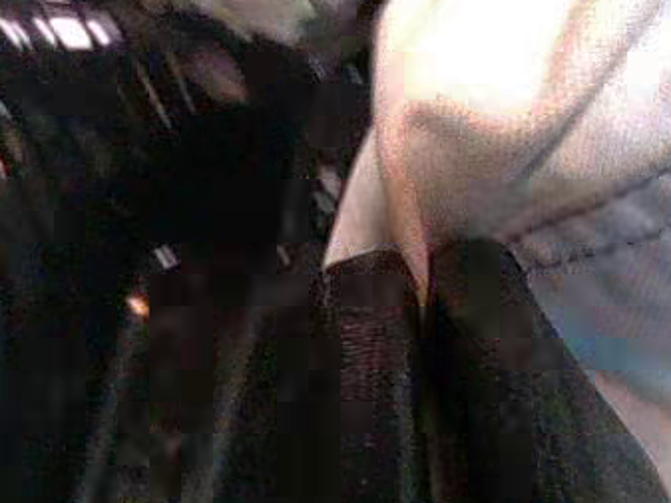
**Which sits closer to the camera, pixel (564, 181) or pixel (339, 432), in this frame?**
pixel (339, 432)

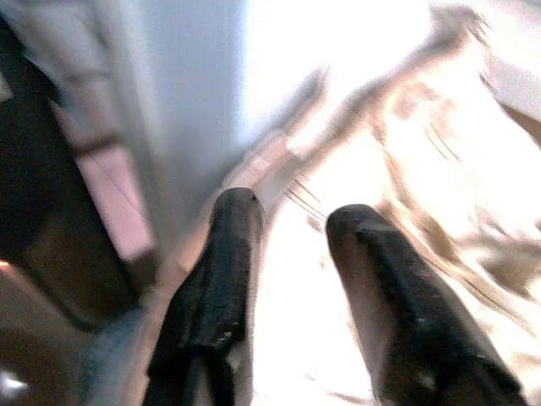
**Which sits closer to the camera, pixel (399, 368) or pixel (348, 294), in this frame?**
pixel (399, 368)

